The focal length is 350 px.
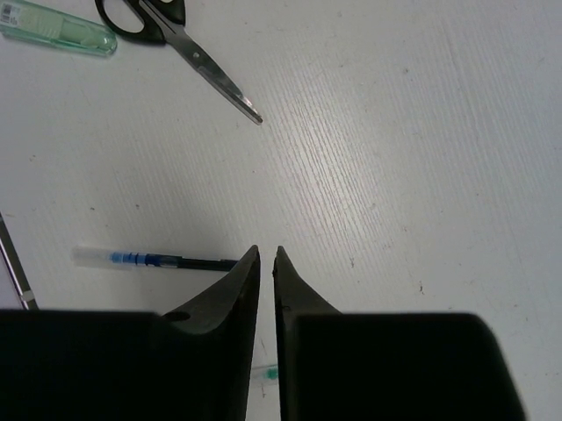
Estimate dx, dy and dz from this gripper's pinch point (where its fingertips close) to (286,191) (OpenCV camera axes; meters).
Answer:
(0.011, -0.036, 0.127)

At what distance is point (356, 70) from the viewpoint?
0.28 metres

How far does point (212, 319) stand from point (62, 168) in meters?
0.25

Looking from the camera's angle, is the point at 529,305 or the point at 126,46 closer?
the point at 126,46

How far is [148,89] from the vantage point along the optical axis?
269 millimetres

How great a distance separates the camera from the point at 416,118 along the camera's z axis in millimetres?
280

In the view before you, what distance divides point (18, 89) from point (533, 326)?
1.513 ft

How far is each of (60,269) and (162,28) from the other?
20.5cm

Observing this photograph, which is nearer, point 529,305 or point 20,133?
point 20,133

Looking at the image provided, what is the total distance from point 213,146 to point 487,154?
0.23 m

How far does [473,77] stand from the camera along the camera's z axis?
28.1 cm

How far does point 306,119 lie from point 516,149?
0.18 meters

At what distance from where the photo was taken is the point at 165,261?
267 mm

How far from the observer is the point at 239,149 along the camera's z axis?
10.77 inches

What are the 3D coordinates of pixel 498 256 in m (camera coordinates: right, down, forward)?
(0.182, 0.034, 0.286)

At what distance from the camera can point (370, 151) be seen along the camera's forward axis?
27.9 cm

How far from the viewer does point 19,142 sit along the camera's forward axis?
0.869 ft

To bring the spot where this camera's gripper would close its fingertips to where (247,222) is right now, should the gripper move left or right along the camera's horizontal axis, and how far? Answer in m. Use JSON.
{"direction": "left", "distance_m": 0.021}

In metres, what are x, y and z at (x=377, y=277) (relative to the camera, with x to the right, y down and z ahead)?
(0.079, 0.051, 0.282)

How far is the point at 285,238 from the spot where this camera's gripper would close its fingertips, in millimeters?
128

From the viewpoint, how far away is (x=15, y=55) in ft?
0.86

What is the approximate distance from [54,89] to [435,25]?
30.9cm

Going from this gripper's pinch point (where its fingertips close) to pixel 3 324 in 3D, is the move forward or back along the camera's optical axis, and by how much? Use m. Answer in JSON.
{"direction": "back", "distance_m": 0.116}

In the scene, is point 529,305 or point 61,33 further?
point 529,305

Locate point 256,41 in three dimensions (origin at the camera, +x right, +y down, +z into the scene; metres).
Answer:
(-0.019, -0.139, 0.272)
